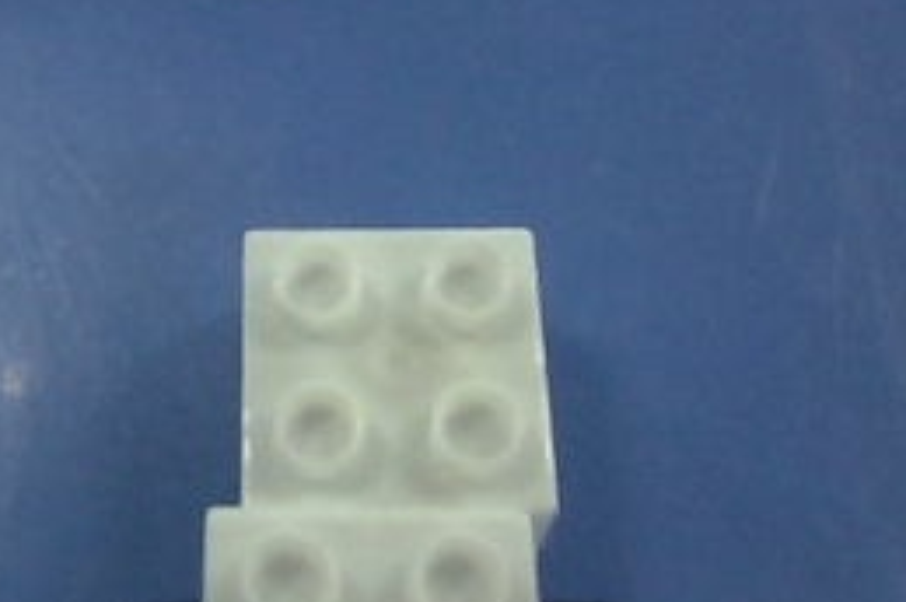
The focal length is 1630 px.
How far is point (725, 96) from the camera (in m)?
0.211
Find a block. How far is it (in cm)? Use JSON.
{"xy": [397, 369], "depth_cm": 17.2}
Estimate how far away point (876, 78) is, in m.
0.211
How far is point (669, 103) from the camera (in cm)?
21.0
